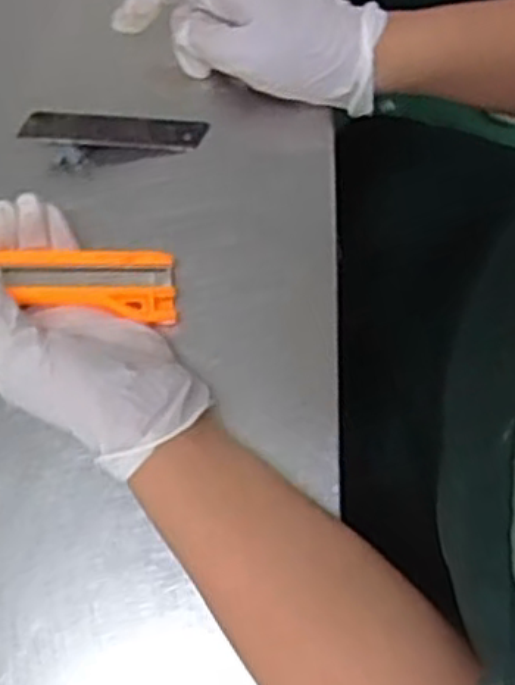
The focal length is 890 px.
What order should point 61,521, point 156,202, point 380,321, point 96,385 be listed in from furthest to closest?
point 380,321
point 156,202
point 61,521
point 96,385

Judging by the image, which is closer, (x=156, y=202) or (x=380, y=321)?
(x=156, y=202)

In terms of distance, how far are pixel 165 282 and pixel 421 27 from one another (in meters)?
0.202

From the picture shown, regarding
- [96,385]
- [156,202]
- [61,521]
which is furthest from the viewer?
[156,202]

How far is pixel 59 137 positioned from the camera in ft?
1.687

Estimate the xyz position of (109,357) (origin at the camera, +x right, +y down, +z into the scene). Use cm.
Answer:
(-6.8, 0.7, 42.5)

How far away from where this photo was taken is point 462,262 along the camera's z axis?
2.059ft

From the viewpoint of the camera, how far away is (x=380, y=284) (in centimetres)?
62.1

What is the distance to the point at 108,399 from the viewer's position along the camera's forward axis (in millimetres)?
416

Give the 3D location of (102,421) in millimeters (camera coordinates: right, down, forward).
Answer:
(-70, 36, 416)

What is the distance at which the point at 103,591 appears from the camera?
45.7 cm

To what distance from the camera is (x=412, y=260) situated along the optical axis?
0.626 meters

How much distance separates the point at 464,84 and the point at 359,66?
0.061 m

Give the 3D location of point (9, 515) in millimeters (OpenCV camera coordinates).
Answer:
(-126, 89, 469)

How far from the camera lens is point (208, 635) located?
1.494 ft

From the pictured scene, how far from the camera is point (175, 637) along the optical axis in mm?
453

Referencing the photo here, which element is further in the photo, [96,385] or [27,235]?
[27,235]

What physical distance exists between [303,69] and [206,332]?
15.3 cm

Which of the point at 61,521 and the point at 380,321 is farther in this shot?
the point at 380,321

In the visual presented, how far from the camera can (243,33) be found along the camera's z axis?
0.482m

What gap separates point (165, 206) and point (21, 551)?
0.663ft

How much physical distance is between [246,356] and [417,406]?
194 mm

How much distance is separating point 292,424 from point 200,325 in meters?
0.075
